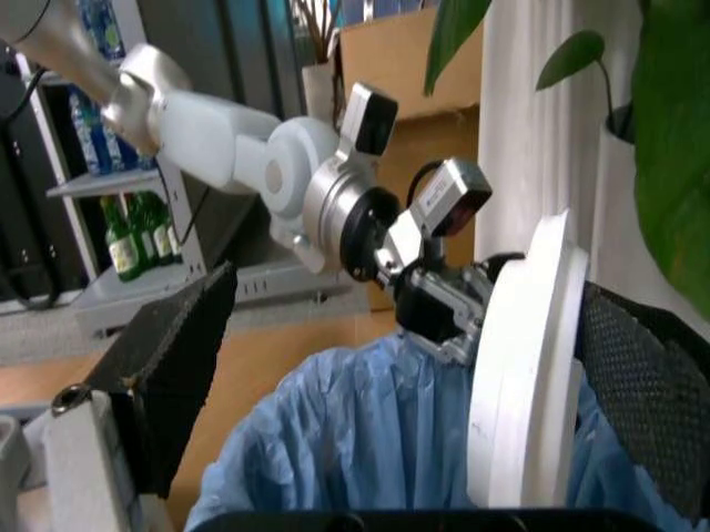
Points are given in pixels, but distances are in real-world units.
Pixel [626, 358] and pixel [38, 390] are 56.4 in apart.
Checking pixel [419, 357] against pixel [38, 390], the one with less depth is pixel [419, 357].
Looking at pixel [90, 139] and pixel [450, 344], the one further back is pixel [90, 139].
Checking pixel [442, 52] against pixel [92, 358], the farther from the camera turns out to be pixel [92, 358].
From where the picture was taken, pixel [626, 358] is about 3.3 in away.
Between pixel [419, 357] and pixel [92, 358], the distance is 49.9 in.
